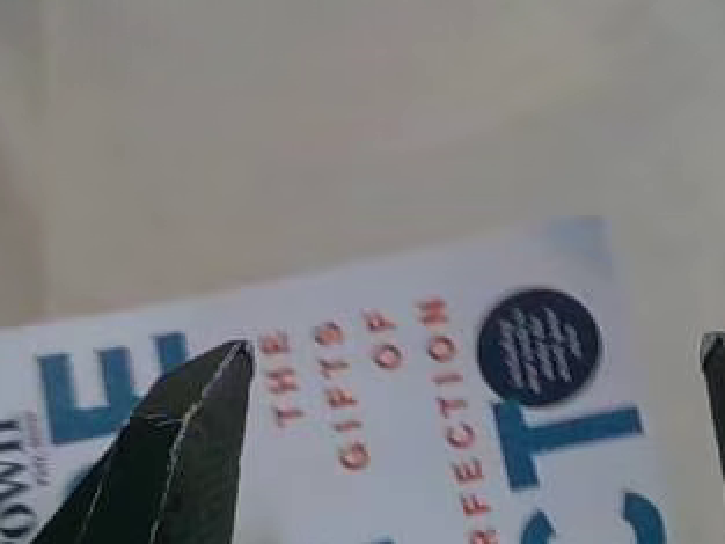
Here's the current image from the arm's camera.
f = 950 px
<question>What is the distance between the camera and the spot at pixel (353, 179)?</question>
<answer>Roughly 374mm from the viewpoint.</answer>
<question>Check if the spot at pixel (327, 197) is closer to camera than the spot at pixel (506, 276).</question>
<answer>No</answer>
<question>What's the z-distance of the cover seen at (401, 528) from the camera?</question>
<answer>The depth is 253mm.</answer>
<question>How big is the depth gap between the spot at pixel (716, 59) and the spot at pixel (114, 225)?</question>
<answer>64mm behind.</answer>
<question>How far off is the spot at pixel (216, 207) from whoever took this picture?</question>
<answer>364mm from the camera.</answer>
<question>In this image, is the spot at pixel (689, 318) over 200mm away from the camera?</question>
<answer>Yes</answer>
<question>Estimate how far the cover seen at (401, 528) lies from the spot at pixel (506, 276) in the physical scene.</question>
<answer>roughly 74mm</answer>
